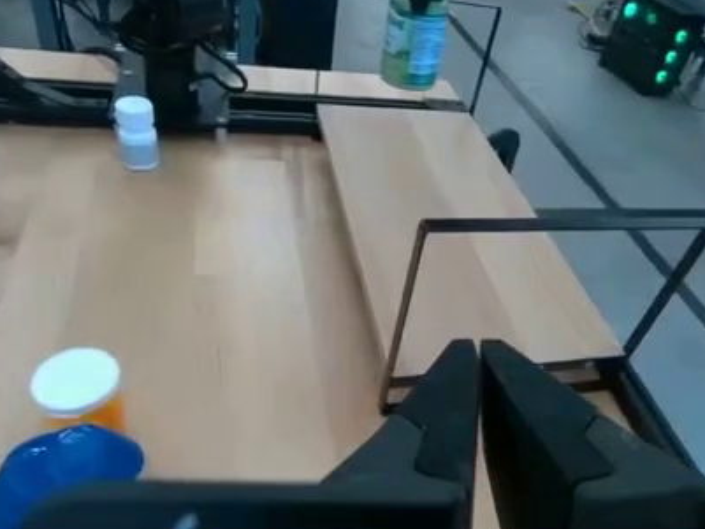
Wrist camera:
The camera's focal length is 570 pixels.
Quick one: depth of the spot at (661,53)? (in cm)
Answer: It's about 348.6 cm away.
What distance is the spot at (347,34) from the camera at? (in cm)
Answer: Estimated at 342.5 cm.
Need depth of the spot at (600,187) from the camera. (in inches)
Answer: 102.8 in from the camera.
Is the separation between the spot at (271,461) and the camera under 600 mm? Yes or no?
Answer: Yes.
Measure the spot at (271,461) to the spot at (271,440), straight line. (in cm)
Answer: 1.6 cm
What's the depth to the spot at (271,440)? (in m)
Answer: It's 0.404 m away.
